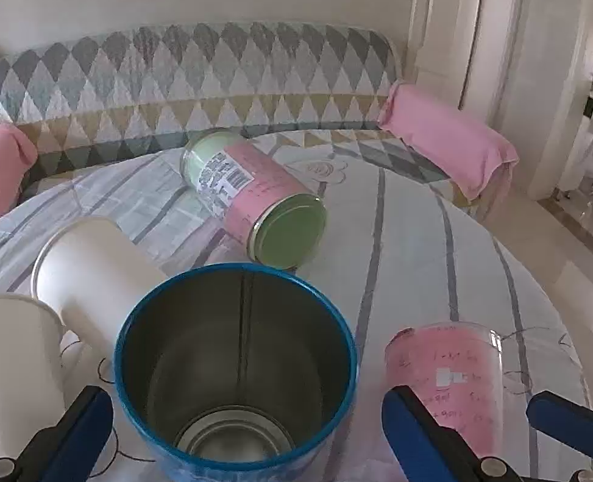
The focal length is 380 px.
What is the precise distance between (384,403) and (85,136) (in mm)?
1233

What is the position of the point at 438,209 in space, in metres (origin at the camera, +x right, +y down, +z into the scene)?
(0.148, -0.035, 0.372)

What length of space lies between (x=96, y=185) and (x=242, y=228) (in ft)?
0.642

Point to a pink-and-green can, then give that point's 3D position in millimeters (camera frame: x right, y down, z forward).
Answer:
[253, 197], at (-28, -29, 245)

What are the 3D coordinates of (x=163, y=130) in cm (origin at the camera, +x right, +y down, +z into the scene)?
(-43.1, -37.8, 116.1)

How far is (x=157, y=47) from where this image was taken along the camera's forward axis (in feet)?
3.520

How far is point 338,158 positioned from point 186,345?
13.69 inches

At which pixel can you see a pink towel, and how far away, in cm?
[448,142], 126.1 cm

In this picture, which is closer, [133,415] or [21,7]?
[133,415]

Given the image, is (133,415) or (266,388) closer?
(133,415)

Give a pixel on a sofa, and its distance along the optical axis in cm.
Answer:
(192, 69), 113.5 cm

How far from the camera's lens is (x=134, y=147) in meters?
1.136

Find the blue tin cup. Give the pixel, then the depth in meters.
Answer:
(235, 373), 0.148 meters

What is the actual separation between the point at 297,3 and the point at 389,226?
1.382 m

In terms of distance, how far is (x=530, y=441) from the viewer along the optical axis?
0.176 meters

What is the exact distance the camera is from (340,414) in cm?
8.1

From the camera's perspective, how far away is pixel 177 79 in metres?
1.122

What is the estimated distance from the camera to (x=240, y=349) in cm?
14.1

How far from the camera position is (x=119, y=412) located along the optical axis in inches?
6.64

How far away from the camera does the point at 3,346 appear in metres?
0.127

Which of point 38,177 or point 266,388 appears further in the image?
point 38,177
